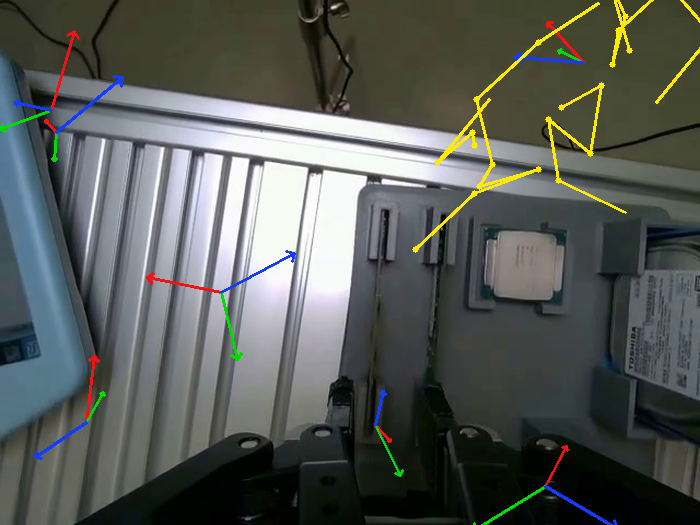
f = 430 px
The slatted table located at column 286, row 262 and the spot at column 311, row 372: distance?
0.07 m.
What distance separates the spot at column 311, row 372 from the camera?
0.28 m.
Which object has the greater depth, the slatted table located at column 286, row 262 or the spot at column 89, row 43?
The spot at column 89, row 43.
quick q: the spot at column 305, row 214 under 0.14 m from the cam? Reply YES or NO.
NO.
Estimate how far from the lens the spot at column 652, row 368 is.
0.23 m.
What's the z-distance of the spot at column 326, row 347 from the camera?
0.28 m.
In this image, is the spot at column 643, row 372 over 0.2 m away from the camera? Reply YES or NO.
YES.
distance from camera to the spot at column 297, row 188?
0.28 m.
